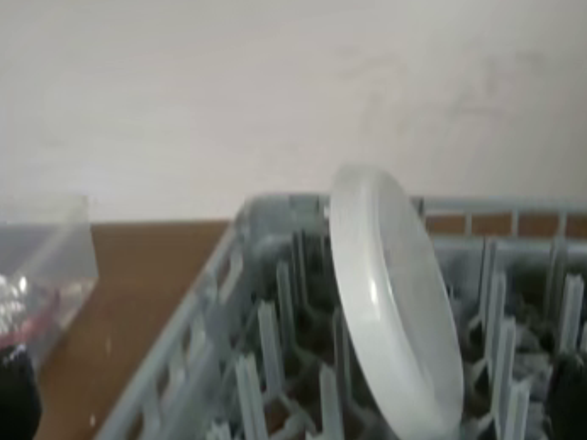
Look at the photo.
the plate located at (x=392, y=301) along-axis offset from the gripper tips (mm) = 160
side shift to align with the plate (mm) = 50 right
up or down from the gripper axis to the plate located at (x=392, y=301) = down
